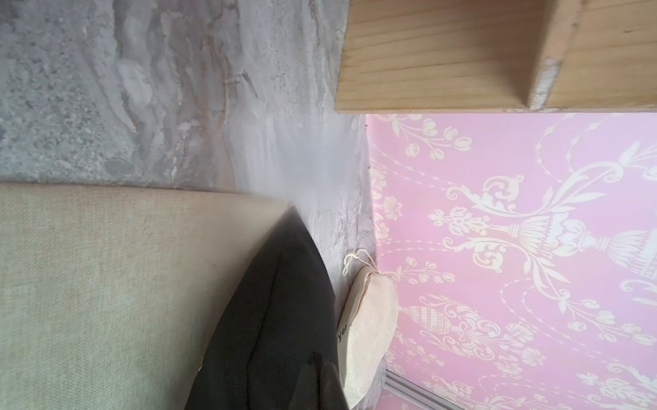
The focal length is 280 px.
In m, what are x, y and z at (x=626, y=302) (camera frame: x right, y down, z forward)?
(0.437, 0.135, 0.423)

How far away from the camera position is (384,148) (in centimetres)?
49.8

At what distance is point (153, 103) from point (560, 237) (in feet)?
1.72

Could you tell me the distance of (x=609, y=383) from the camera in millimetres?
501

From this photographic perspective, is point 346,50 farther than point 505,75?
Yes

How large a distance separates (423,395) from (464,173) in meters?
0.68

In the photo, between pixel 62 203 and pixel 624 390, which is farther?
pixel 624 390

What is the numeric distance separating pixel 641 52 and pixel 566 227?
0.829ft

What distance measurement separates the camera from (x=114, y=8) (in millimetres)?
156

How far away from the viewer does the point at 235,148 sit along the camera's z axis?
0.24 meters

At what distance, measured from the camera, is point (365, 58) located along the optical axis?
0.35 meters

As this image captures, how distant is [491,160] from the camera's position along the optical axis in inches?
16.54

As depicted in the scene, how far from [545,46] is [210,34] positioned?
0.22 m

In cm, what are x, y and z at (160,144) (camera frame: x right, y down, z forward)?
(-11.2, -3.8, 18.6)

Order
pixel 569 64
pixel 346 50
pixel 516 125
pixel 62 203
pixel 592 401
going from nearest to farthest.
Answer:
1. pixel 62 203
2. pixel 569 64
3. pixel 346 50
4. pixel 516 125
5. pixel 592 401

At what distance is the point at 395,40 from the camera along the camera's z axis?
329 mm

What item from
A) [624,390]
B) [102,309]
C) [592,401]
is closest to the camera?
[102,309]

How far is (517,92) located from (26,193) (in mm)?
356

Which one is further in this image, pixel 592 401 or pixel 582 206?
pixel 592 401

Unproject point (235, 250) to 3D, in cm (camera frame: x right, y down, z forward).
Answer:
(-8.6, 4.0, 25.5)

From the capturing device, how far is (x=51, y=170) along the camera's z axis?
141mm

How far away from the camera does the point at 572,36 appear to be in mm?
162

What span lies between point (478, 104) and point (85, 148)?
0.31m
